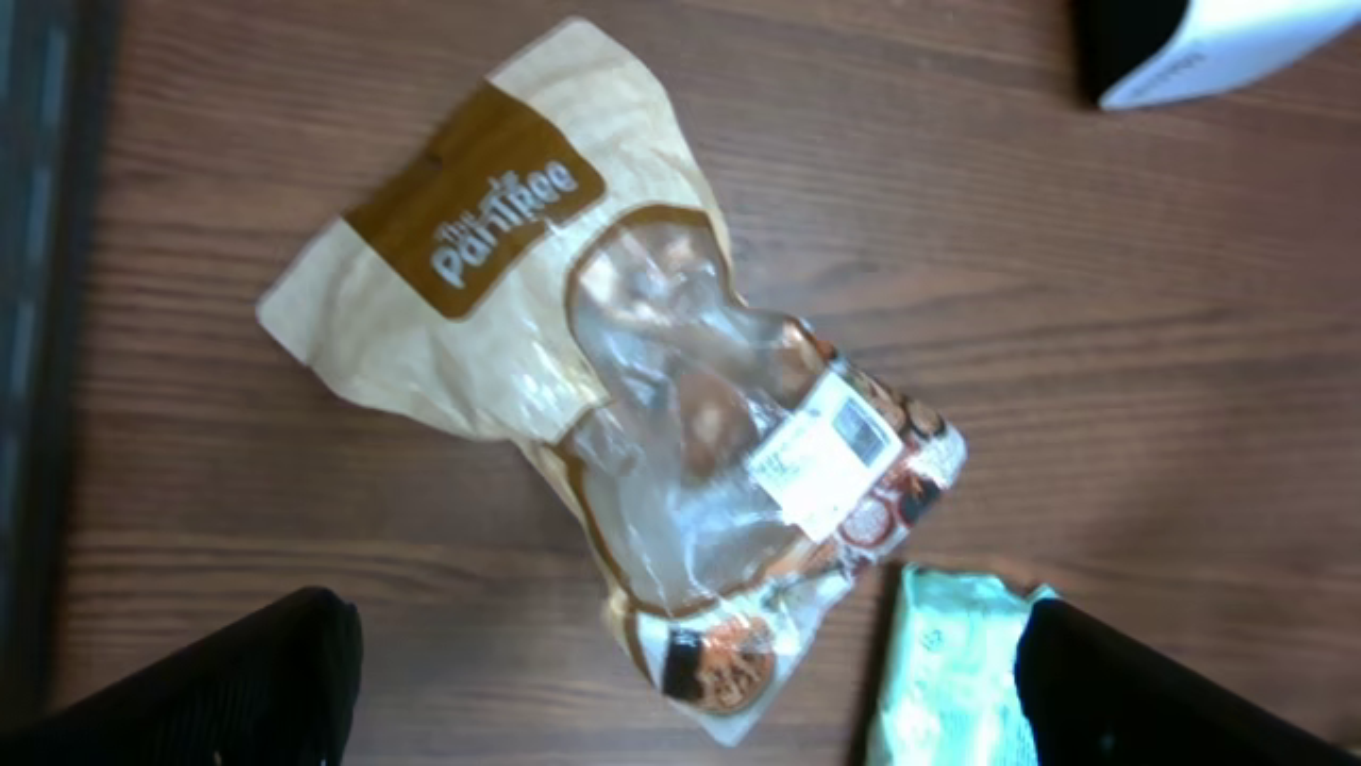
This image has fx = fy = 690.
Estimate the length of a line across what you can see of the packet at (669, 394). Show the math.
True span ≈ 20.7 cm
Edges: (413, 160), (861, 569)
Apparent span = √((861 − 413)² + (569 − 160)²) = 607 px
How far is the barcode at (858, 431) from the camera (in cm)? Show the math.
True span ≈ 2.2 cm
Edges: (840, 408), (878, 455)
Apparent span = √((878 − 840)² + (455 − 408)²) = 60 px
Depth = focal length × true span / apparent span = 690 × 2.2 / 60 = 25.3 cm
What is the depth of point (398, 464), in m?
0.247
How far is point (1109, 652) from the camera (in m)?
0.077
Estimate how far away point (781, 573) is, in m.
0.239
